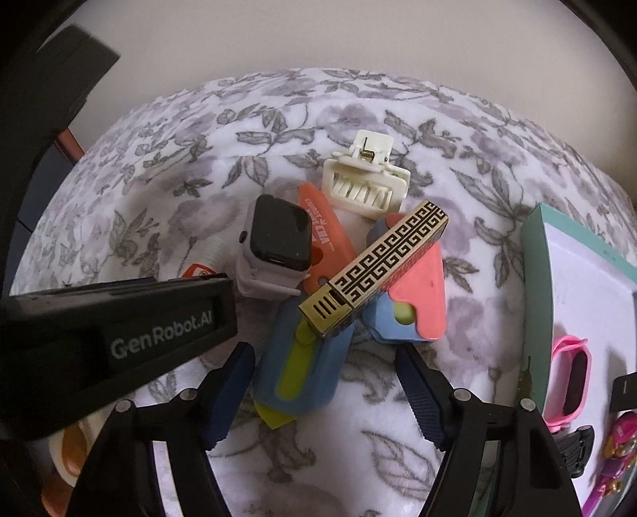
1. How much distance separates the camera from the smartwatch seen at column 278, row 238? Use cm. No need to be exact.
11 cm
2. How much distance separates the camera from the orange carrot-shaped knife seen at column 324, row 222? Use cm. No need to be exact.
13 cm
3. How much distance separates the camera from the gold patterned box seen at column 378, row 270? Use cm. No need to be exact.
10 cm
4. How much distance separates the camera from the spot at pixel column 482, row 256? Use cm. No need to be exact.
14 cm
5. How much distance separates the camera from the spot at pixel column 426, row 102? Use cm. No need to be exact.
22 cm
